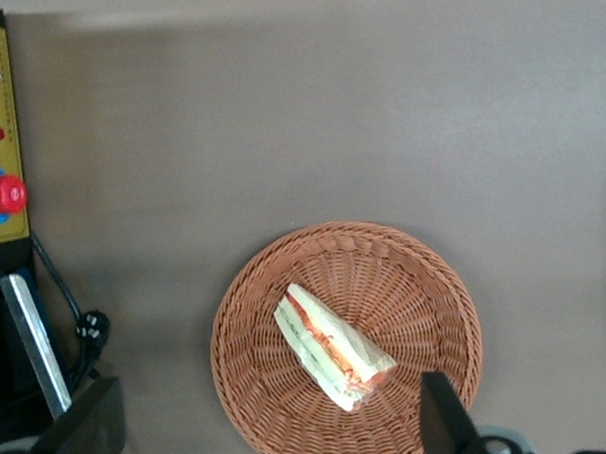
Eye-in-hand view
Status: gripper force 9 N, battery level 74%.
<question>Along the viewing direction, how far away is the basket @ (346, 350)? In centimetres, please. Leave out the unit.</question>
<answer>49.8</answer>
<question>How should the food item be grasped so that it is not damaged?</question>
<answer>Gently, without squeezing it.</answer>
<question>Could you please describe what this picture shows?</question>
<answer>The picture shows a grey surface viewed from above, with food in a round brown wicker container, a yellow device with a red button at the left edge, and dark gripper parts along the bottom.</answer>
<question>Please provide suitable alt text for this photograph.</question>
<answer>A wrapped sandwich rests in a round woven basket on a grey surface.</answer>
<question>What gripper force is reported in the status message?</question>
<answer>9 N</answer>
